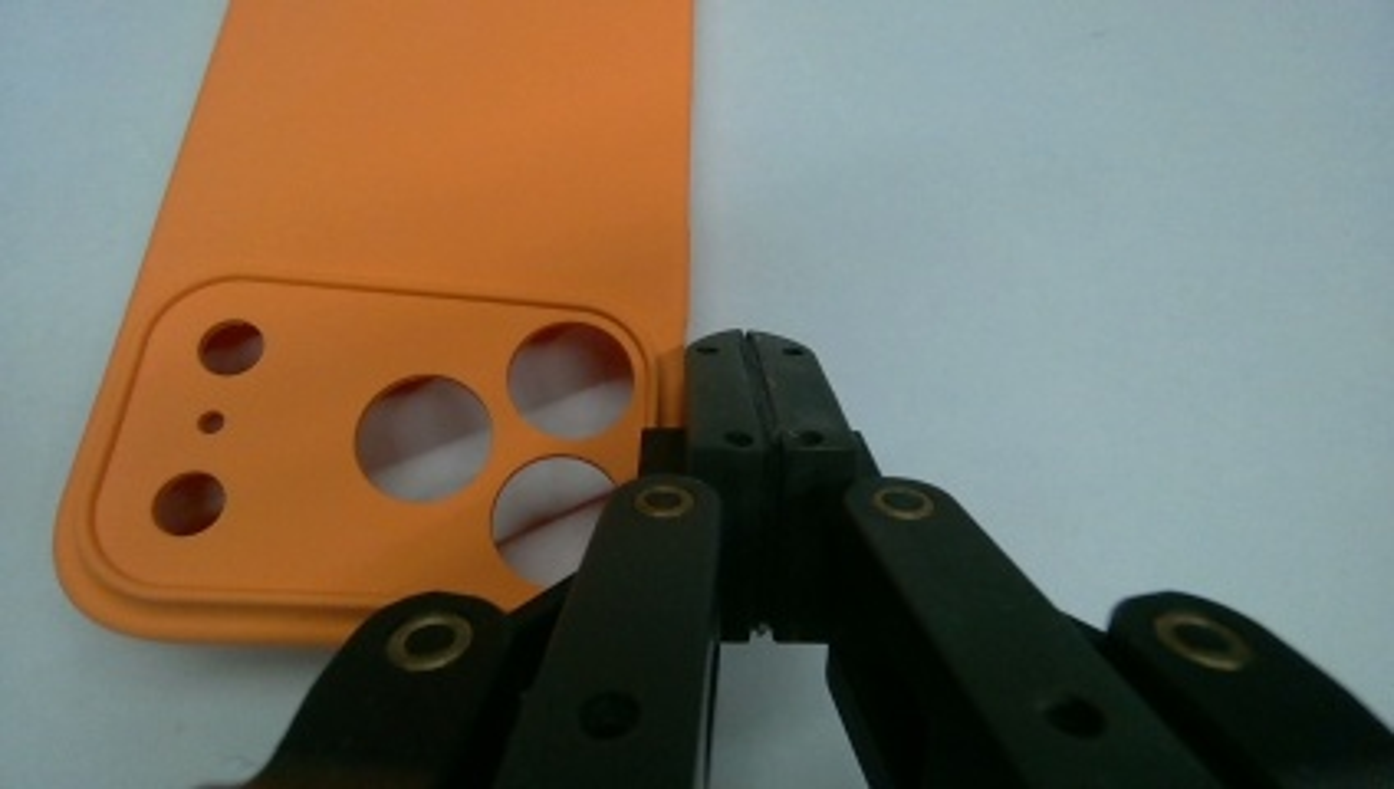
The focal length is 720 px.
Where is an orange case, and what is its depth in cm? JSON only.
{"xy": [422, 208], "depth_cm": 9.8}
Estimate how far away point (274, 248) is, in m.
0.09
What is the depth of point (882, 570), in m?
0.06
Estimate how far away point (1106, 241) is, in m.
0.14
